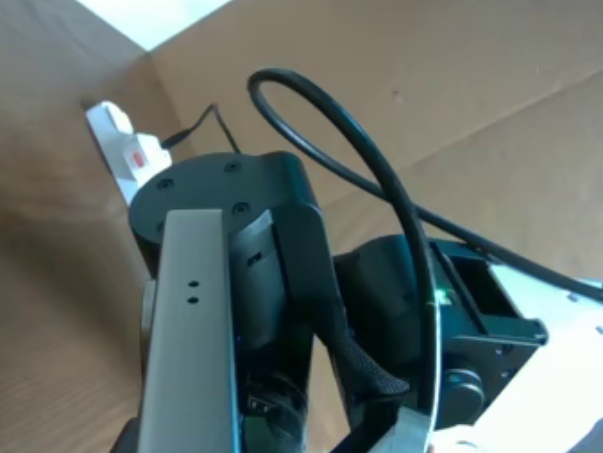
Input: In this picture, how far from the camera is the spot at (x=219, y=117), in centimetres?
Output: 100.2 cm
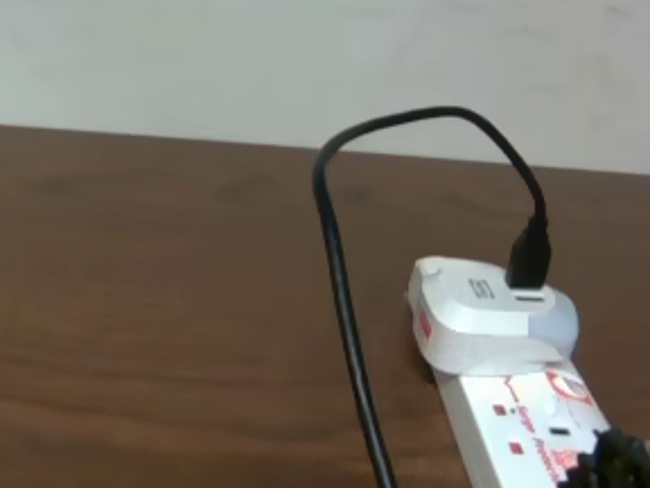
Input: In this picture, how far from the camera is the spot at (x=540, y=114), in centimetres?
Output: 61.4 cm
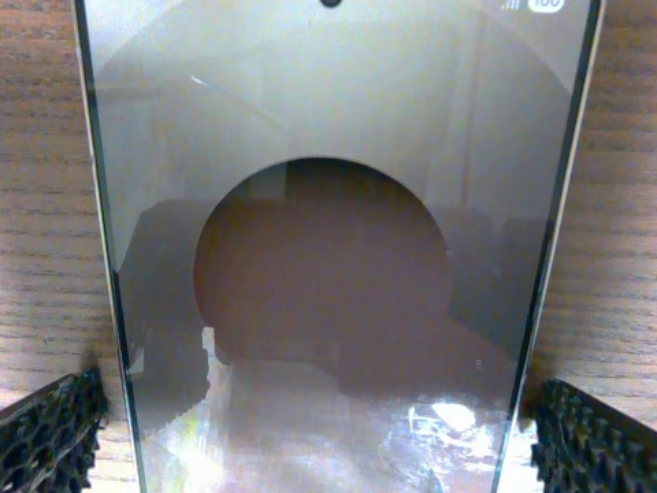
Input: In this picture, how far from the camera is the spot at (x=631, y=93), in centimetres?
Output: 7.7 cm
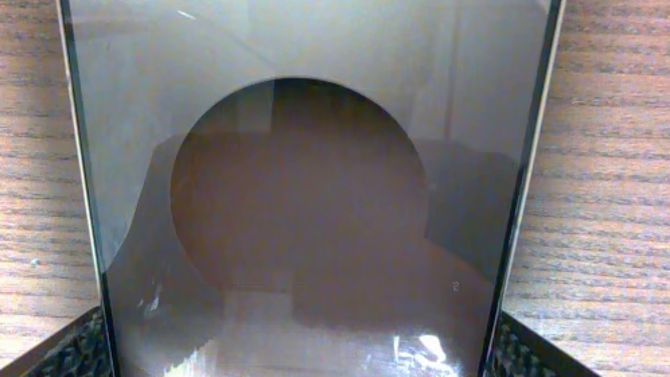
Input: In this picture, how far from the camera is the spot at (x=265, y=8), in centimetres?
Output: 6.7 cm
